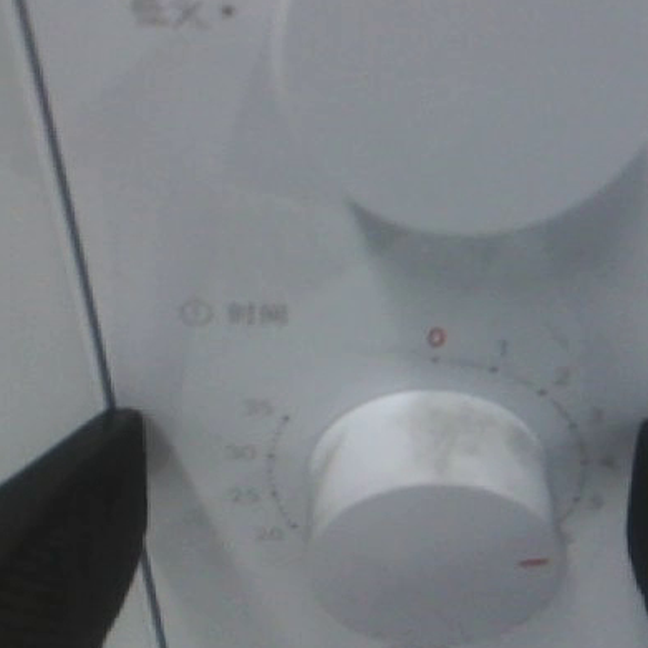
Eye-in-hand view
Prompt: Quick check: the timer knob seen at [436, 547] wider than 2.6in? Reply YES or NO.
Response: NO

